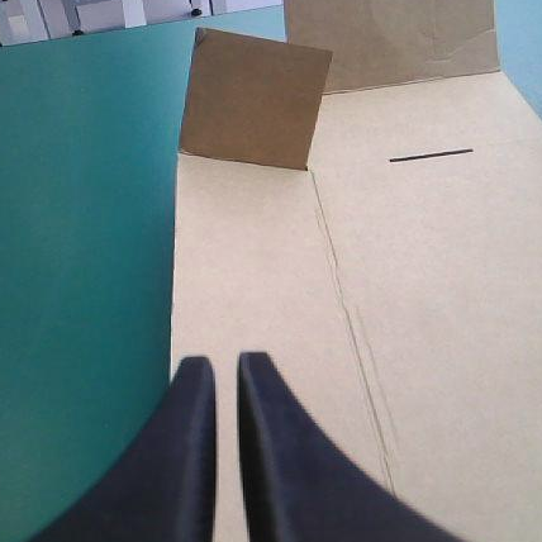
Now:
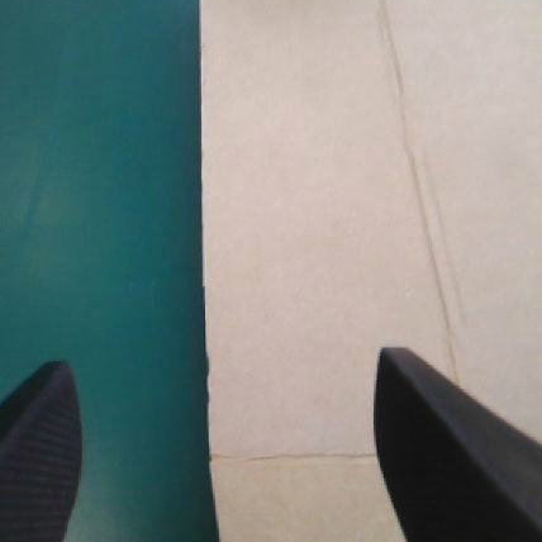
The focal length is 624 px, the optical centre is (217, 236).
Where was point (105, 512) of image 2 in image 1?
out of view
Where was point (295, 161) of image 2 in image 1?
[250, 313]
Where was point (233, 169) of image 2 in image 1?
[197, 319]
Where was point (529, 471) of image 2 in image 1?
on the gripper
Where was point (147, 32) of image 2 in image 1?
[131, 221]
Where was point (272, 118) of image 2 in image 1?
[231, 281]
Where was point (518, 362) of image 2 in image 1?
[447, 475]
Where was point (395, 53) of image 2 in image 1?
[330, 236]
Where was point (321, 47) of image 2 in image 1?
[271, 231]
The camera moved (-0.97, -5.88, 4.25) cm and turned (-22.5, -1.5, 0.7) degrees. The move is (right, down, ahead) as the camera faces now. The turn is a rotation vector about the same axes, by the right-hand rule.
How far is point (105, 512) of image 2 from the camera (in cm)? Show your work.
Same point in image 1: out of view, so can't triangulate
Depth ≈ 24.1 cm
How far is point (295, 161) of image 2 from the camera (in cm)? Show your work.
Same point in image 1: (250, 313)
Lens distortion: small
With the camera's turn undone = (250, 313) rotated by (22.5, 1.5, -0.7) degrees = (267, 63)
Shift in y = 63 - 161 = -98 px
Pixels from centre = 63 - 236 = -173 px
Depth = (focal length * move down - pixels from centre * move ahead) / shift = (624 * (-5.88) - (-173) * 4.25) / (-98) = (-3669.12 - (-735.25)) / (-98) = -2933.87 / (-98) = 29.9 cm
